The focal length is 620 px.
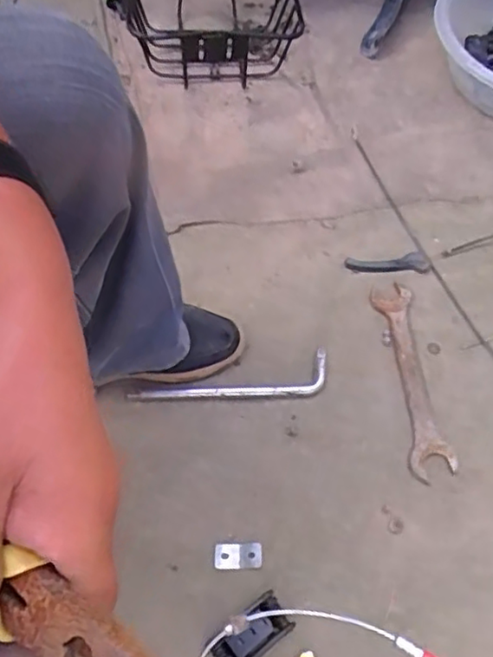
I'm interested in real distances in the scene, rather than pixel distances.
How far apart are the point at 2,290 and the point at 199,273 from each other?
0.638m

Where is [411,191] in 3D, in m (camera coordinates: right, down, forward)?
(0.254, -0.209, 0.943)

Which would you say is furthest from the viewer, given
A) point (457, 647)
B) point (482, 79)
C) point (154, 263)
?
point (482, 79)

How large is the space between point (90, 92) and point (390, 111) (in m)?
0.765

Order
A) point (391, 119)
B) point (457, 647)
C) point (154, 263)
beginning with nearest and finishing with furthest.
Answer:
1. point (154, 263)
2. point (457, 647)
3. point (391, 119)

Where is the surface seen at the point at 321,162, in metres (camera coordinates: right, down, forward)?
(0.119, -0.260, 0.968)

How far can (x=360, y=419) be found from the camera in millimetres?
768

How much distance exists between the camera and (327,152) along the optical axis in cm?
97.7

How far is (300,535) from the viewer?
0.711m

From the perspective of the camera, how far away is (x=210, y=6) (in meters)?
1.127

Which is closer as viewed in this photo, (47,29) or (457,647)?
(47,29)

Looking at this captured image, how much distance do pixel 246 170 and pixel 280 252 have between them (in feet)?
0.537

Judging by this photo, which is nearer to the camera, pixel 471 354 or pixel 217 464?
pixel 217 464

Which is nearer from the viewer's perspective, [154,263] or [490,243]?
[154,263]

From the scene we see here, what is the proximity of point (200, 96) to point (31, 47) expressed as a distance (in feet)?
2.372

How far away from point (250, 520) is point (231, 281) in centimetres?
32.2

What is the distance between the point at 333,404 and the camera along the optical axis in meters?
0.775

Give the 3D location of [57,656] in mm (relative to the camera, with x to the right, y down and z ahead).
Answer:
(-63, 110, 211)

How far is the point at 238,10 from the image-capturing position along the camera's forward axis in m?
1.163

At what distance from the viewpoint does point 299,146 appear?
988mm

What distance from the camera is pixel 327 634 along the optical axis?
65.1 centimetres

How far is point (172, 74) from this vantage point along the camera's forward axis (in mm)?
1045

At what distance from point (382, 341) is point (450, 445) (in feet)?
0.512
